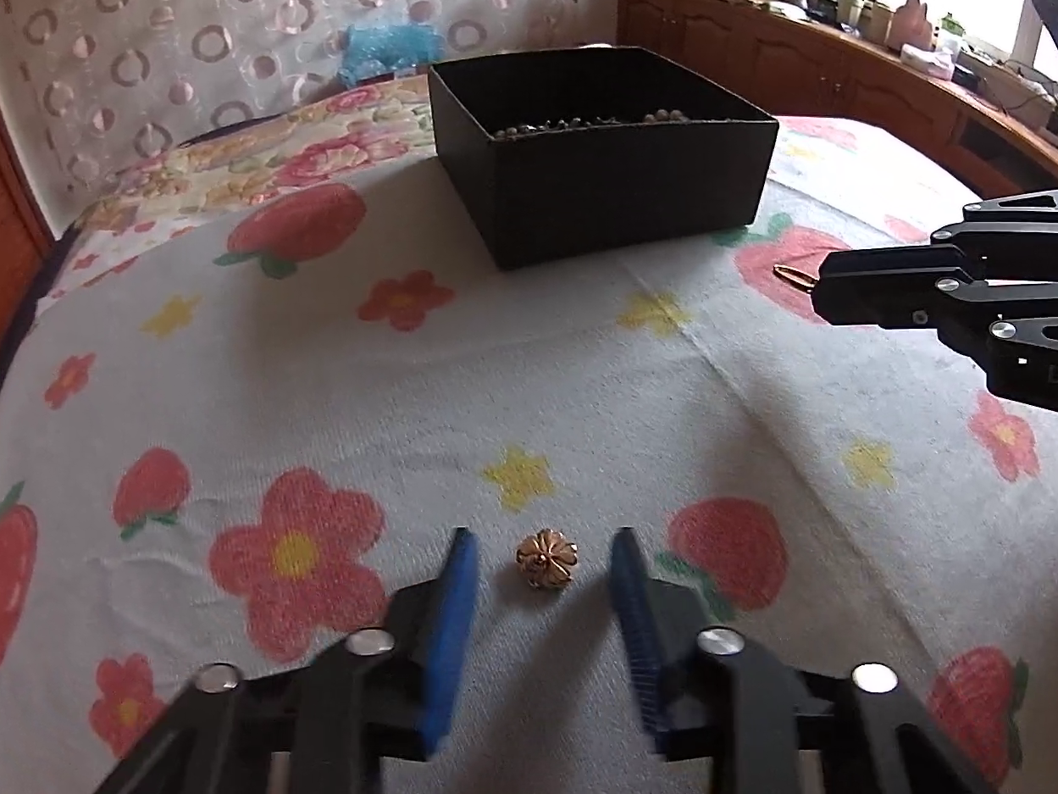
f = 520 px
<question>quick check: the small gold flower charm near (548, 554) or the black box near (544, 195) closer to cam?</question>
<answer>small gold flower charm</answer>
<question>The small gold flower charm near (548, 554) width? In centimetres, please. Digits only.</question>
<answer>1.5</answer>
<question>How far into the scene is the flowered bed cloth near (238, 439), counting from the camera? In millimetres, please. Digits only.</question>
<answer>150</answer>
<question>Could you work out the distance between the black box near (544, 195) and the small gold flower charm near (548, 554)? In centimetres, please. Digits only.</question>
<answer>12.4</answer>
